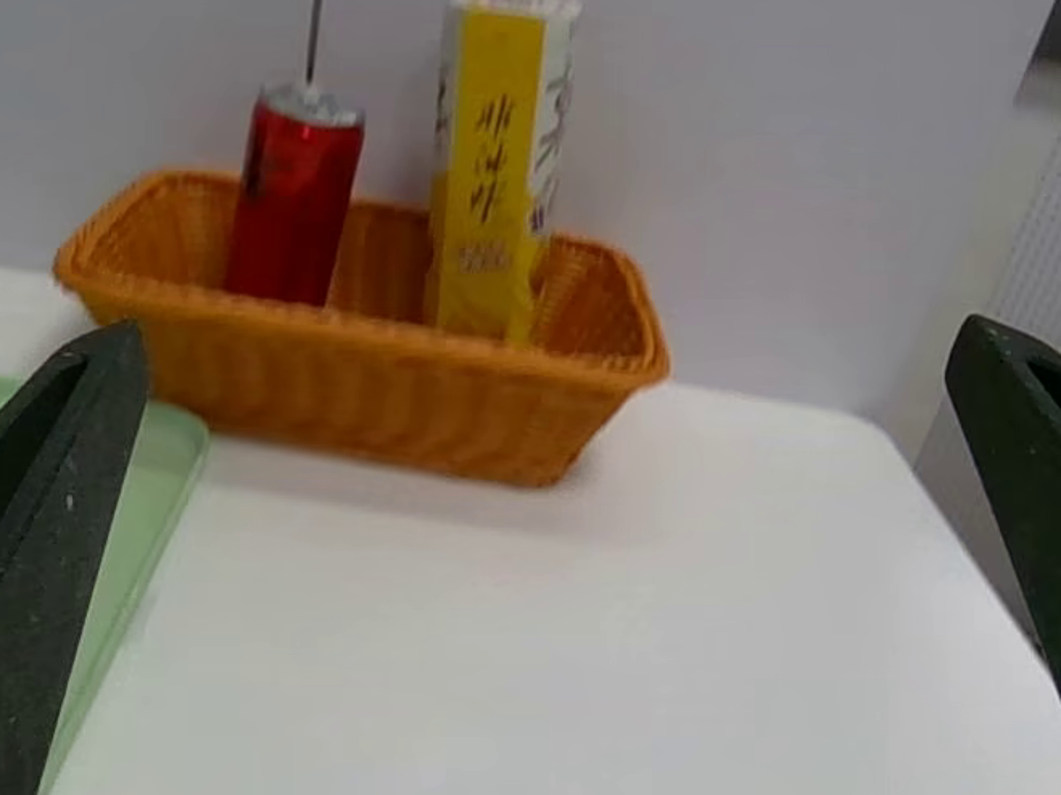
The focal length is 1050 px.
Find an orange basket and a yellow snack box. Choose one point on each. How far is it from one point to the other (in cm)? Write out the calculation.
Orange basket: pixel (342, 378), depth ≈ 49.2 cm
Yellow snack box: pixel (506, 86), depth ≈ 50.1 cm
Gap in the image plane ≈ 16.0 cm
Depth gap = 50.1 − 49.2 = 0.9 cm
Distance = √(gap in the image plane² + depth gap²) = √(16.0² + 0.9²) = 16.0 cm
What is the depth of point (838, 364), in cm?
69.7
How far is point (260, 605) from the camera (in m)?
0.438
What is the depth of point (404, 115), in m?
0.619
